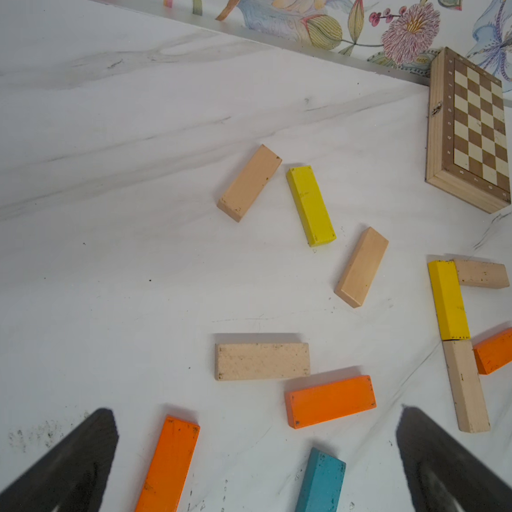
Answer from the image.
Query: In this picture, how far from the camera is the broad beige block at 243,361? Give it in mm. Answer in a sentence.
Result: From where the picture was taken, the broad beige block at 243,361 is about 263mm away.
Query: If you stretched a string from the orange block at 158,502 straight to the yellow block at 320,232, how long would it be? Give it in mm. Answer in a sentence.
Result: The distance of the orange block at 158,502 from the yellow block at 320,232 is about 263mm.
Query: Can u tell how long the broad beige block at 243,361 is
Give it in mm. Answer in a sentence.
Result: The span of the broad beige block at 243,361 along its longest direction is 88mm.
